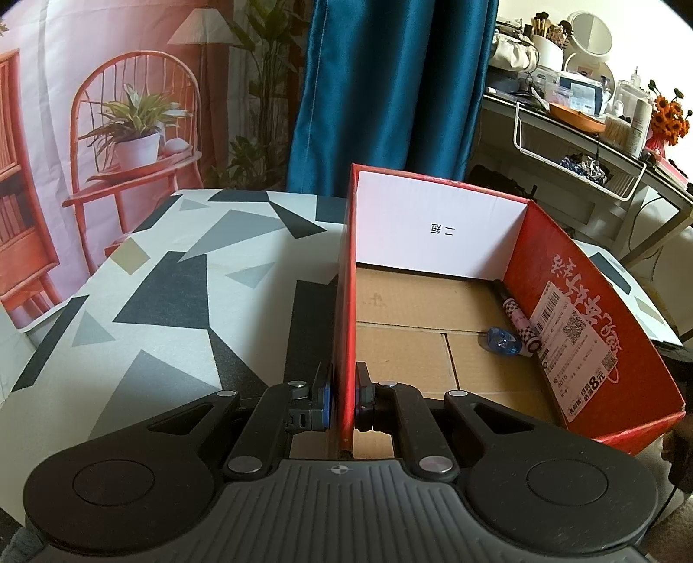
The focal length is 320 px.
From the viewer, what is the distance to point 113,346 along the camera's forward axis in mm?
259

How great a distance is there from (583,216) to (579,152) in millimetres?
538

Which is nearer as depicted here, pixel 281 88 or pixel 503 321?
pixel 503 321

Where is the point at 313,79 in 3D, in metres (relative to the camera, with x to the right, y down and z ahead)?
(-0.044, -0.343, 0.437)

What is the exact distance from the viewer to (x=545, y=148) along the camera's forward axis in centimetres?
66.7

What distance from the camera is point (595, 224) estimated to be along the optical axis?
1.006m

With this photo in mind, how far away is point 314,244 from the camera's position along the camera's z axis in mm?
444

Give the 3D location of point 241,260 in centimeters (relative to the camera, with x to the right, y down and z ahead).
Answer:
(-12.6, -4.0, 39.2)

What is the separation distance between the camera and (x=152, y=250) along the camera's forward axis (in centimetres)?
39.1

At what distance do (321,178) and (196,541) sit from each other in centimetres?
61.3

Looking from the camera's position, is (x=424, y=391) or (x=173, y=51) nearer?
(x=424, y=391)

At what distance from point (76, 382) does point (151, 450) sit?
26.2 cm

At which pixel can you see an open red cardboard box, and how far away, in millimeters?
[563, 277], 275 millimeters

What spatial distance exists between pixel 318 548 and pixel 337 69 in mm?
565

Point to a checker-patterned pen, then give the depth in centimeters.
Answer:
[517, 318], 32.8 centimeters

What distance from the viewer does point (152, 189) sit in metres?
0.815

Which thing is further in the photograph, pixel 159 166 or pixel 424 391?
pixel 159 166

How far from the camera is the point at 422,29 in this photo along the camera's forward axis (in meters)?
0.388

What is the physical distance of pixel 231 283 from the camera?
1.174 feet
